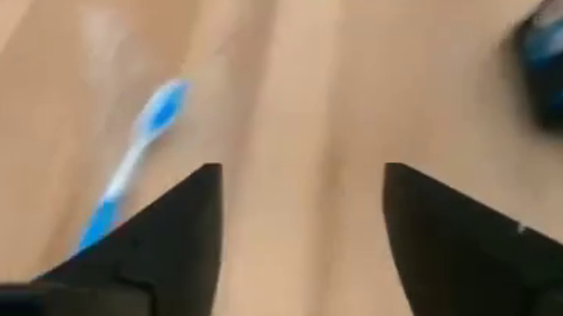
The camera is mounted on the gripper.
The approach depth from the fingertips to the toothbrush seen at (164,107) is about 14 cm.
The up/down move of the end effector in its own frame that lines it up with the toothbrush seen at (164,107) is 4 cm down.
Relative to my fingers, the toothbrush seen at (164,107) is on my left.
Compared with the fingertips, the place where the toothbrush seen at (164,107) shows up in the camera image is higher.
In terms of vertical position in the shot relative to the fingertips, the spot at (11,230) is further down.
